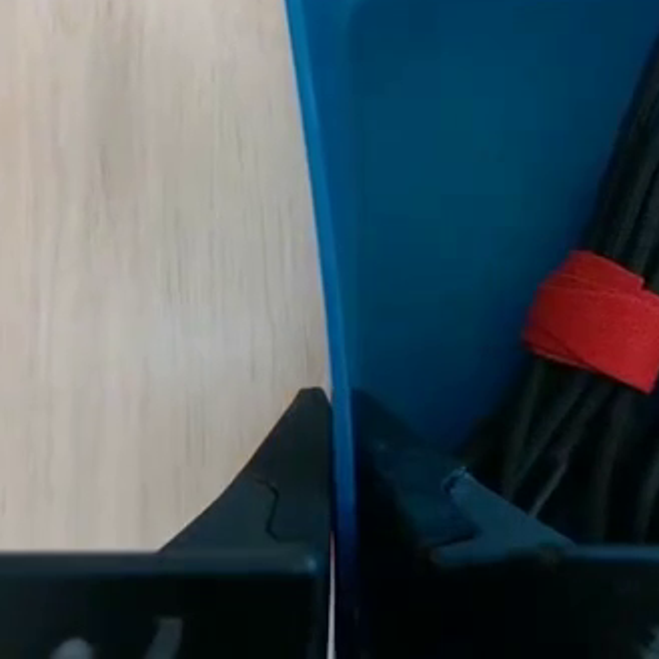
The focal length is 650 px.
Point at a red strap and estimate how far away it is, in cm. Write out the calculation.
Pixel: (603, 325)
Edge pixels: (585, 367), (624, 268)
Span in pixels = √((624 - 585)² + (367 - 268)²) = 106 px
True span ≈ 1.9 cm
Distance = focal length × true span / span in pixels = 650 × 1.9 / 106 = 11.7 cm
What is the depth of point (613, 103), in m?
0.135
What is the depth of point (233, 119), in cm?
14.4
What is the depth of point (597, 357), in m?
0.113
